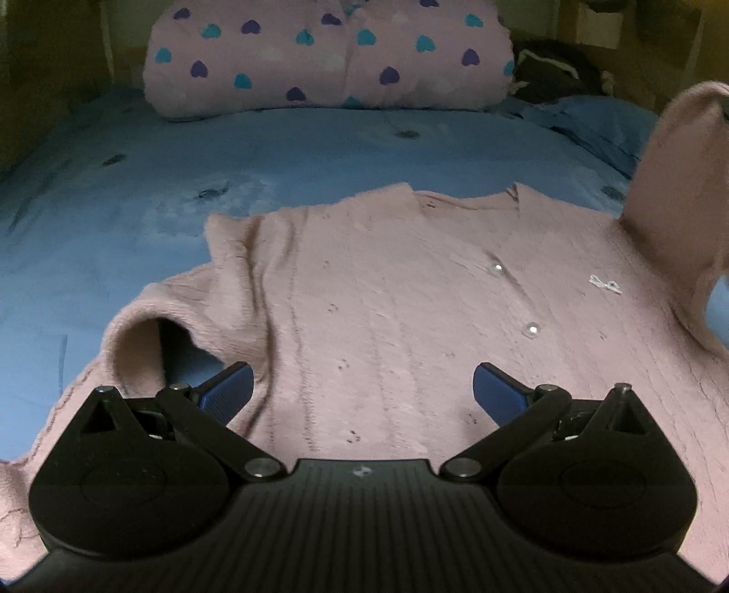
(1) Point to a pillow, then give the depth in millimeters. If it isn't there, say "none".
Solution: x=328, y=59, 581 mm
